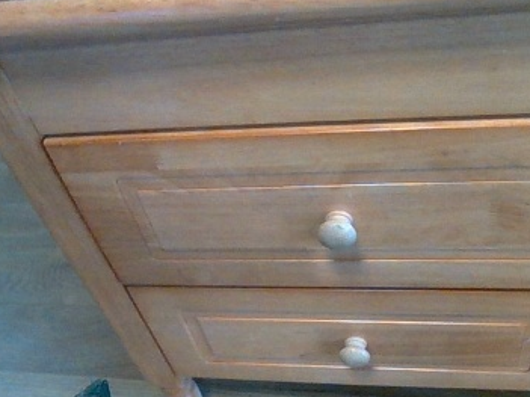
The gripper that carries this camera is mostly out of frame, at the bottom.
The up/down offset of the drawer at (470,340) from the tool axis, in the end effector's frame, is 23 centimeters down.
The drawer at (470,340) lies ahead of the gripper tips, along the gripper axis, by 32 centimeters.
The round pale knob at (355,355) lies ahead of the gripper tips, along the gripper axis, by 32 centimeters.
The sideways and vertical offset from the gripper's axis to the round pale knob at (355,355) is 4 centimeters to the right and 25 centimeters down.
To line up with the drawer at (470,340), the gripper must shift right.
